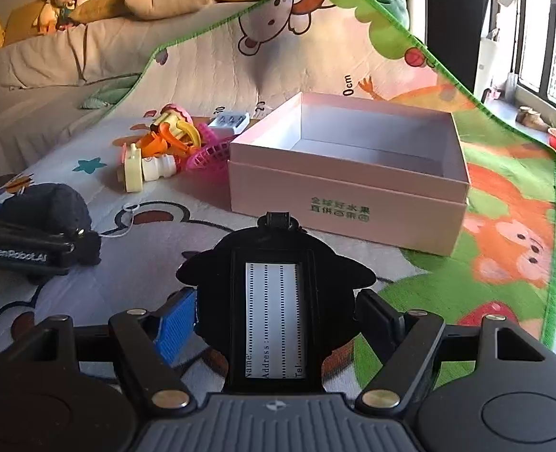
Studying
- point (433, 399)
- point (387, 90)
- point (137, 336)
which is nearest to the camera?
point (433, 399)

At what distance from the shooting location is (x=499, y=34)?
2.668 metres

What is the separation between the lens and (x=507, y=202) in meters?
0.343

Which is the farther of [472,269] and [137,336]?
[472,269]

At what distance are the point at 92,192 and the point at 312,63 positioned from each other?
0.528 m

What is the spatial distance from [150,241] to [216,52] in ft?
2.261

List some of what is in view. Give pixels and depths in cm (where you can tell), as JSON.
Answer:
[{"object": "sofa", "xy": [47, 58], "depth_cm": 137.4}, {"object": "black luggage tag", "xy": [275, 317]}, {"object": "pink open box", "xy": [347, 194], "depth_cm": 27.4}]

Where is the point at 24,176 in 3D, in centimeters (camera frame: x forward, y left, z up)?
(38.8, 34.2, 6.2)

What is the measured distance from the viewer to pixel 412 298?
23.9 centimetres

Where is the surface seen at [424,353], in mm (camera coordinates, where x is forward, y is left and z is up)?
(71, -33, -29)

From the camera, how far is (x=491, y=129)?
0.541 m

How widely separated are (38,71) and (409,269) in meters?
1.942

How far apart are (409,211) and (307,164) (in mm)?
87

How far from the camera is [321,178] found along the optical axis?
0.275 m

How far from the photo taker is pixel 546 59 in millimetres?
2282

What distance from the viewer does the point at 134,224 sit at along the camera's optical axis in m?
0.316

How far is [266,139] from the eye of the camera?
14.15 inches

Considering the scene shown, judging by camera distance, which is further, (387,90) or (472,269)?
(387,90)
